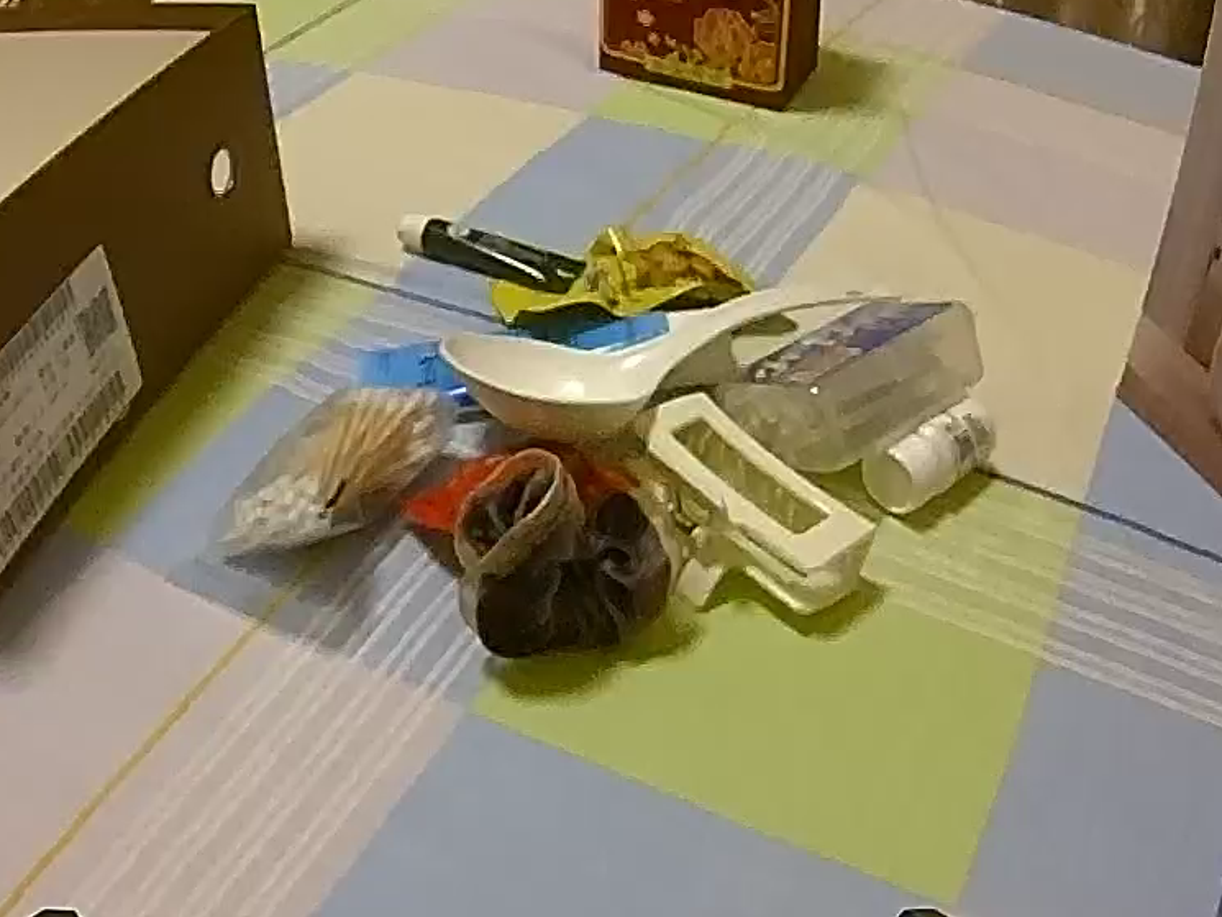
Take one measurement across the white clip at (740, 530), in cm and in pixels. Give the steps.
Actual size ≈ 7.3 cm
Opposite edges: (651, 462), (833, 602)
Size in pixels = √((833 − 651)² + (602 − 462)²) = 230 px
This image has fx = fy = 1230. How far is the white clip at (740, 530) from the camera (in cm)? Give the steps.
Depth = focal length × actual size ÷ size in pixels = 1230 × 7.3 ÷ 230 = 39.0 cm
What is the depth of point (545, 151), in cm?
57.7
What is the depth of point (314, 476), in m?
0.38
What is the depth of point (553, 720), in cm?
35.6
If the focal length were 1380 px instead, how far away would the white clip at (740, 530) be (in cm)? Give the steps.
Depth = focal length × actual size ÷ size in pixels = 1380 × 7.3 ÷ 230 = 43.8 cm
